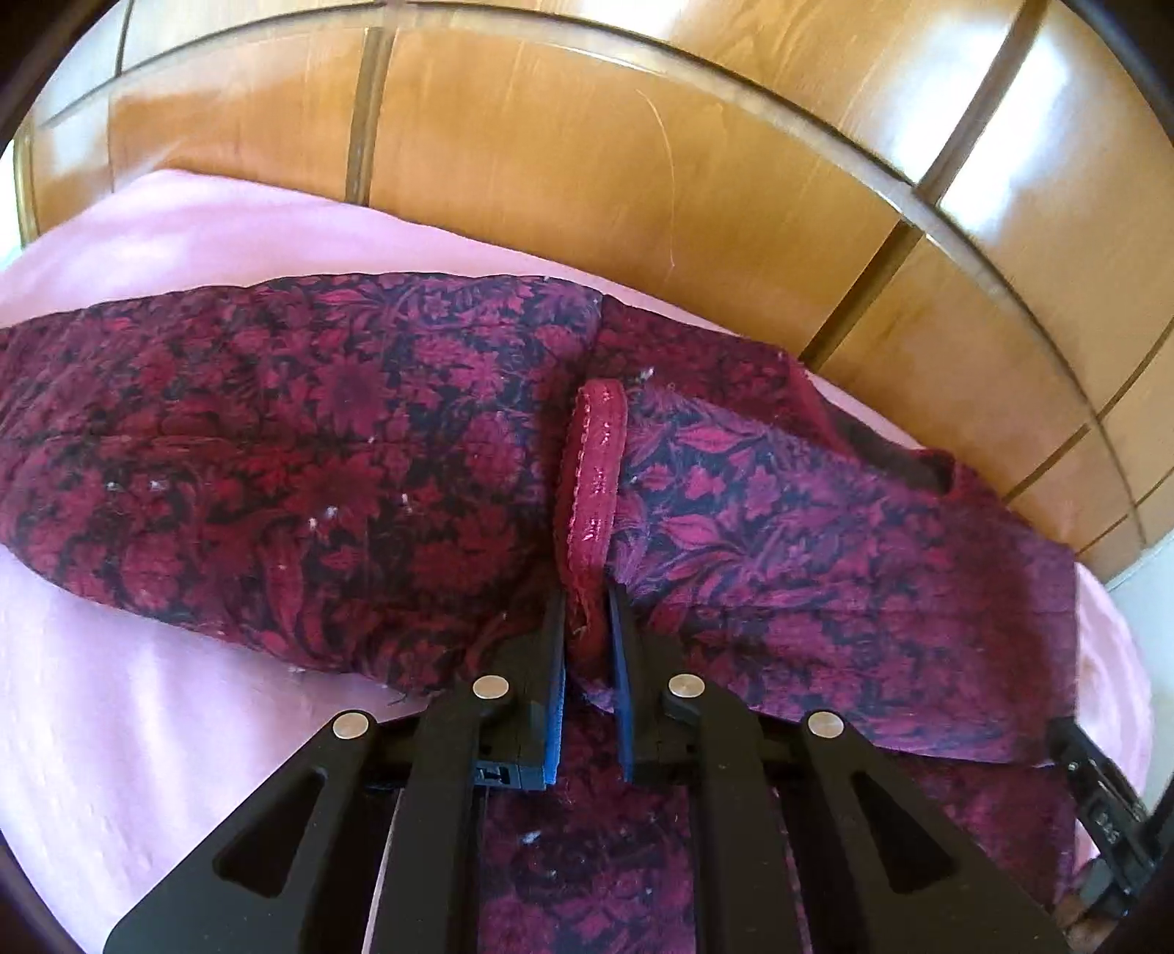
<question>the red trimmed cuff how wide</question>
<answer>For the red trimmed cuff, the width is 16 millimetres.</answer>
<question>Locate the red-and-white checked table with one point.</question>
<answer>I don't see a red-and-white checked table.</answer>
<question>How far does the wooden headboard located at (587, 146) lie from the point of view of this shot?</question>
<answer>The wooden headboard located at (587, 146) has a depth from the camera of 222 millimetres.</answer>
